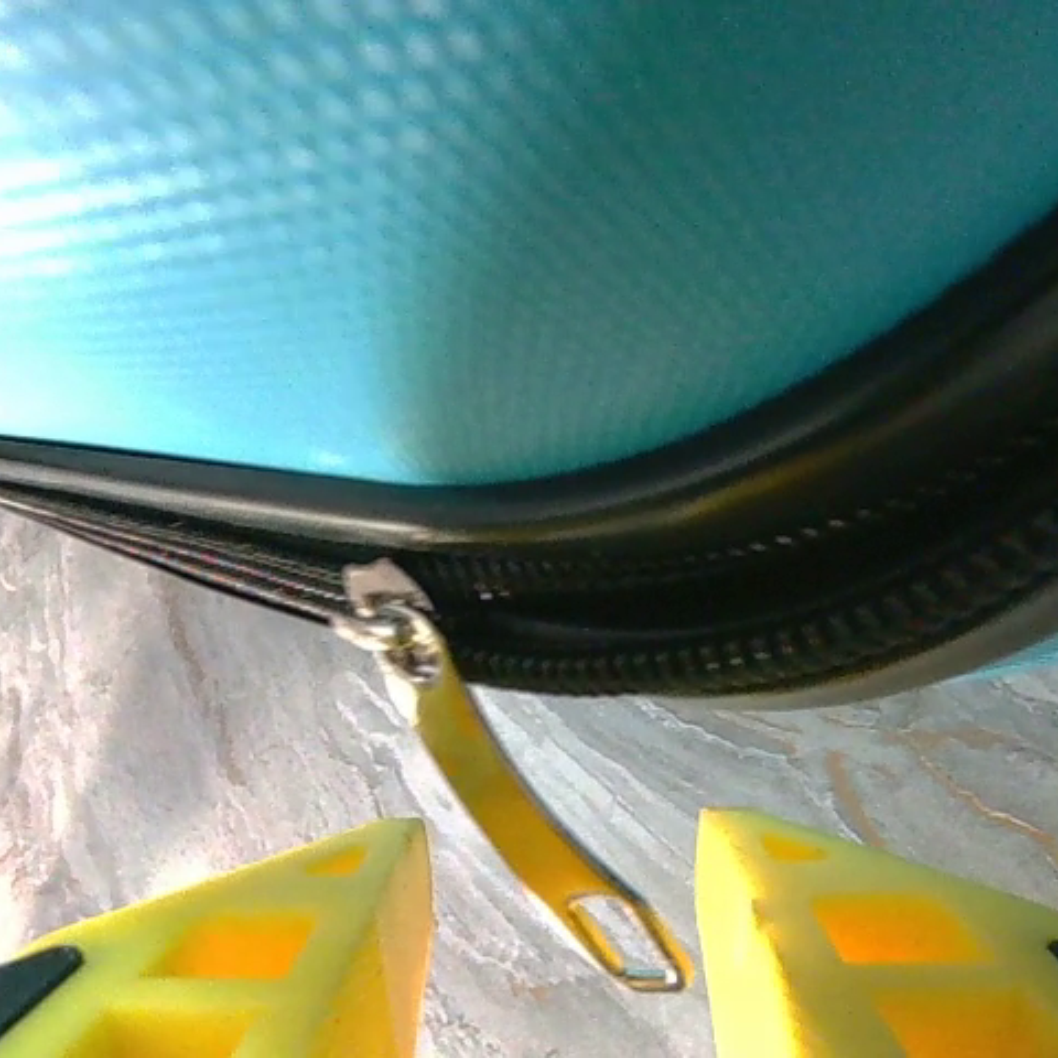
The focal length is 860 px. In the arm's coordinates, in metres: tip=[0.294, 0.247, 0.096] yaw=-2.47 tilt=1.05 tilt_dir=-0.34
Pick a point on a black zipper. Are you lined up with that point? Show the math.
Black zipper: pixel (840, 574)
Where the gripper would land, going straight down: (878, 857)
Gap right in the picture ≈ 0.042 m (as if seen from straight overhead; perspective puts the point's pixel left of the landing spot)
Gap up in the picture ≈ 0.018 m
Picture right, in the arm's axes = (cos(yaw), sin(yaw)) = (cos(-2.47), sin(-2.47)) = (-0.783, -0.622)
Picture up, in the arm's axes = (-sin(yaw), cos(yaw)) = (0.622, -0.783)
Move = gap right × picture right + gap up × picture up = 0.042 × (-0.783, -0.622) + 0.018 × (0.622, -0.783) = (-0.022, -0.040) m
Target = tip + move = (0.294, 0.247) + (-0.022, -0.040) = (0.272, 0.207) m
Length of the move = √((-0.022)² + (-0.040)²) = 0.046 m
Lined up (within 0.02 m)? 0.046 ≥ 0.02, so no
